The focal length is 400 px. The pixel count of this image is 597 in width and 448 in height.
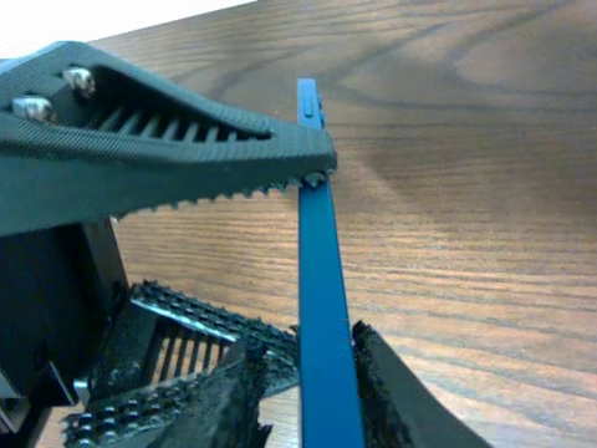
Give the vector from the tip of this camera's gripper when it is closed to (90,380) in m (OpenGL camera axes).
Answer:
(-0.067, -0.017, -0.037)

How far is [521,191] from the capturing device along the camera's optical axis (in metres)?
0.269

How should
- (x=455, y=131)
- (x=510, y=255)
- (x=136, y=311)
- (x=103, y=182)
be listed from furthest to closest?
(x=455, y=131) > (x=510, y=255) > (x=136, y=311) > (x=103, y=182)

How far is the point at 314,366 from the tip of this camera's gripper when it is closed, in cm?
2.8

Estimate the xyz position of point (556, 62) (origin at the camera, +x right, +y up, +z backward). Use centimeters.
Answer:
(18.1, 11.3, -28.2)

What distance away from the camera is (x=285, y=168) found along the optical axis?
8.8 cm

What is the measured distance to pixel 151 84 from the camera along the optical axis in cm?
9.9

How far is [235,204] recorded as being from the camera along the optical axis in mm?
340

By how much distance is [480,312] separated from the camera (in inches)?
10.24

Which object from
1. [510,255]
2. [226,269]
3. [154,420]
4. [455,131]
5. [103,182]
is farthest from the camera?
[226,269]

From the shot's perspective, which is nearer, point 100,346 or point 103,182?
point 103,182

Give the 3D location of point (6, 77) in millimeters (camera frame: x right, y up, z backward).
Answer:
(-57, 29, -77)

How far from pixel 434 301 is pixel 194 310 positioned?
0.175 m

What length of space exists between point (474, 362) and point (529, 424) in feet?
0.142

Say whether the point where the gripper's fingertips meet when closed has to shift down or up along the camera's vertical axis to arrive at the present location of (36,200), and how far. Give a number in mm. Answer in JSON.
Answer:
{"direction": "up", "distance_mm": 38}

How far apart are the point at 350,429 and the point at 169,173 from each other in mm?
55

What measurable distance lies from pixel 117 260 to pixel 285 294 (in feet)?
0.556

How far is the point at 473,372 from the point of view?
0.832 feet

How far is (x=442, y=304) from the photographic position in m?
0.269

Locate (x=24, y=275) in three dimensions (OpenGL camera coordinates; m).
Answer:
(-0.068, -0.013, -0.098)

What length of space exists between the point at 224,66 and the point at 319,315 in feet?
1.158

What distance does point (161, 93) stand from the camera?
9.8cm

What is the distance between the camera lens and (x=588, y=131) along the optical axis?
0.869ft

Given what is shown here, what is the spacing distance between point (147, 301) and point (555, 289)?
237mm

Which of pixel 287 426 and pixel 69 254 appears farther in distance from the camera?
pixel 287 426

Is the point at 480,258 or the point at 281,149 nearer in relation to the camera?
the point at 281,149

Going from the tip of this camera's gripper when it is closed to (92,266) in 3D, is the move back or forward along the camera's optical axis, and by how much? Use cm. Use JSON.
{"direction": "forward", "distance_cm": 3.7}
